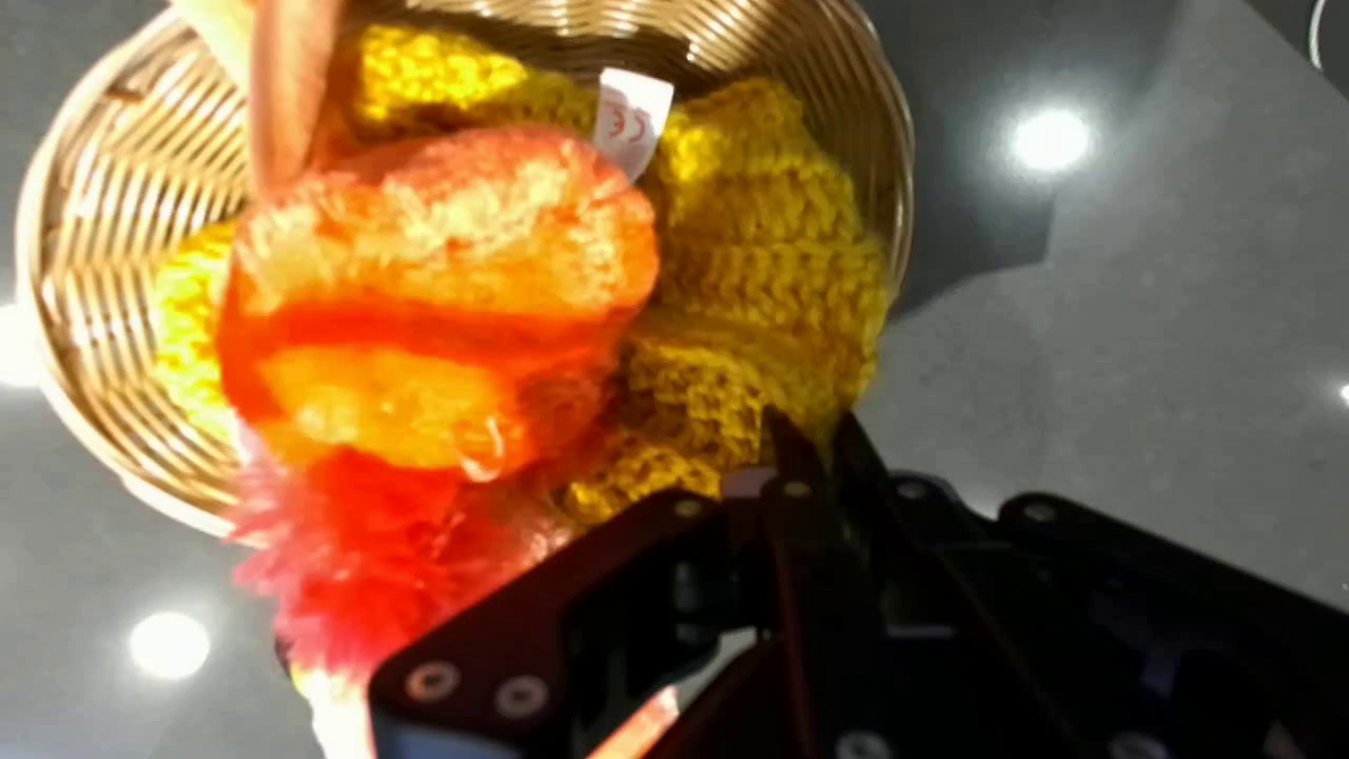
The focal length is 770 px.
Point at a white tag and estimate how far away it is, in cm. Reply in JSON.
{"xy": [631, 117], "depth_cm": 18.9}
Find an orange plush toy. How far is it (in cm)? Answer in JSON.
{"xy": [432, 232], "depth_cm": 16.4}
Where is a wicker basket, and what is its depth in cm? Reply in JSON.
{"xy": [111, 263], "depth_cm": 22.3}
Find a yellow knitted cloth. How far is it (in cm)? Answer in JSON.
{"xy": [769, 244], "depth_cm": 17.9}
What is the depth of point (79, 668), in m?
0.295
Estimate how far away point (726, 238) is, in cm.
18.4
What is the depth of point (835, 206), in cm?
17.8
